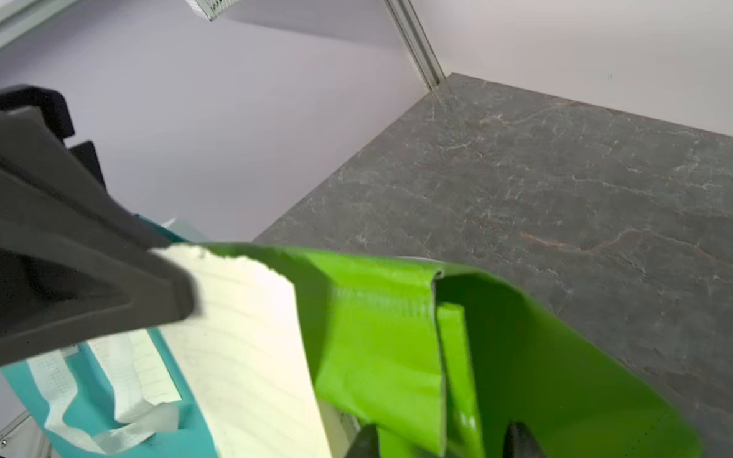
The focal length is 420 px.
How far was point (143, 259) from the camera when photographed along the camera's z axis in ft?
0.445

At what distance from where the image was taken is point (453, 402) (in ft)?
0.264

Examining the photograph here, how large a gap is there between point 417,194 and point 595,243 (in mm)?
260

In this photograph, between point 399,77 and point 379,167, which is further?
point 399,77

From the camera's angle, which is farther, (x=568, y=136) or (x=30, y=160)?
(x=568, y=136)

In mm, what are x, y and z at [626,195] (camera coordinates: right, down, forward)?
(253, -30, 368)

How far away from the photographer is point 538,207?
0.425m

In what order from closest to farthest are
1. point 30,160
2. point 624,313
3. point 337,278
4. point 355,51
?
point 337,278 → point 30,160 → point 624,313 → point 355,51

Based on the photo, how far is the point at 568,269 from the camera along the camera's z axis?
35.7 cm

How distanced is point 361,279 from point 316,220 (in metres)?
0.587

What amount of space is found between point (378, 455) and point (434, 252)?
1.277 feet

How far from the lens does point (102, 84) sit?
631 millimetres

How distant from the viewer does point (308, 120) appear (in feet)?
2.433

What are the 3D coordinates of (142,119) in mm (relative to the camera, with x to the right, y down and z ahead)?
(-312, -148, 660)

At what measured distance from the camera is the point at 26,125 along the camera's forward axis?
0.153m

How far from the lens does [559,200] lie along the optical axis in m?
0.414

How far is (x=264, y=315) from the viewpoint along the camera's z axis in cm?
12.1

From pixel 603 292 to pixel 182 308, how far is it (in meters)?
0.314

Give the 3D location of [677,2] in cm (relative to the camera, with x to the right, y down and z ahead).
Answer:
(27.1, -18.4, 31.7)

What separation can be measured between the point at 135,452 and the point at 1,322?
29.8cm

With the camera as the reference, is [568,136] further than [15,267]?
Yes

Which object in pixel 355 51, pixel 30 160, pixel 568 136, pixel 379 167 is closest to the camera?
pixel 30 160

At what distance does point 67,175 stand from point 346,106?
644 mm
